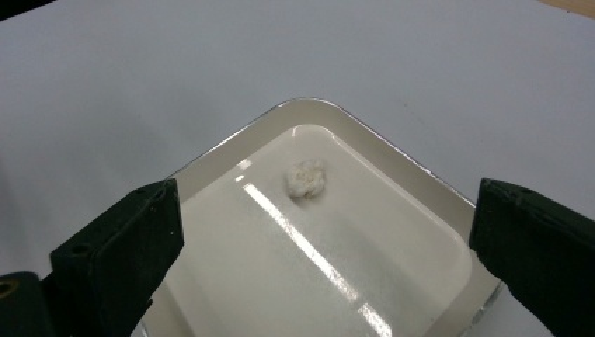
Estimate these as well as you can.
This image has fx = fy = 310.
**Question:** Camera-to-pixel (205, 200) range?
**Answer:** 7.1 inches

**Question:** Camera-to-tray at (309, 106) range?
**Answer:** 7.7 inches

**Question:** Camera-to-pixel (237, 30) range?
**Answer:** 11.2 inches

